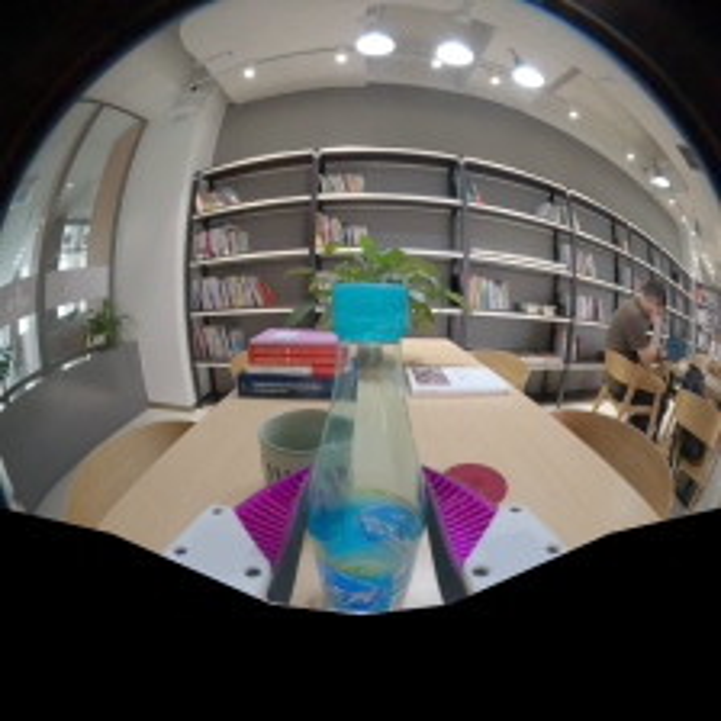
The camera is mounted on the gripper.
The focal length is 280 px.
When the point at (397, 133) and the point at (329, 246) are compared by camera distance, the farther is the point at (397, 133).
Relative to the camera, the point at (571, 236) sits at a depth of 1.7 meters.
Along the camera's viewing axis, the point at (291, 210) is 2.0 meters out.
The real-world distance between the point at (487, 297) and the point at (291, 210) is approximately 1.7 meters.
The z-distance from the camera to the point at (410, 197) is 1.8 meters.
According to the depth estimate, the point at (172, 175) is 1.6 meters from the camera.
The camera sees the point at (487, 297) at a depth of 2.0 meters.
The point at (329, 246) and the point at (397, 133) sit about 2.0 meters from each other.
